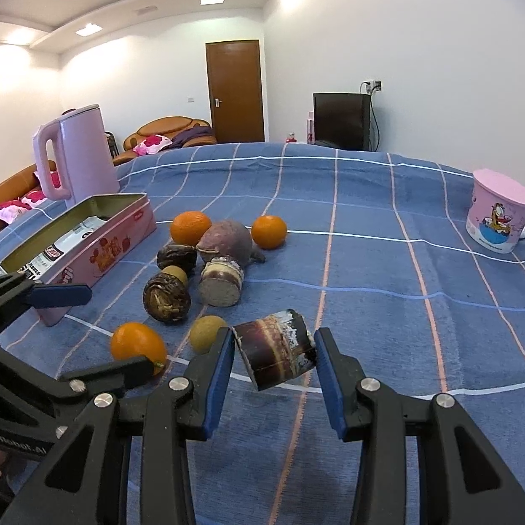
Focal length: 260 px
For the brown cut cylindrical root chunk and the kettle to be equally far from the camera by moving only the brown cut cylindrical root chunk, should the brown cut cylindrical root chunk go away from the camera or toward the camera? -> away from the camera
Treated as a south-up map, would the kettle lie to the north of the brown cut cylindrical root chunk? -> no
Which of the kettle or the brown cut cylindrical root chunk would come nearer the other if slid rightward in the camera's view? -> the kettle
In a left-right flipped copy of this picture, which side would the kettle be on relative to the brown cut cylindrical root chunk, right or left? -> right
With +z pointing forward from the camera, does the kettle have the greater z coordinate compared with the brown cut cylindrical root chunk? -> yes
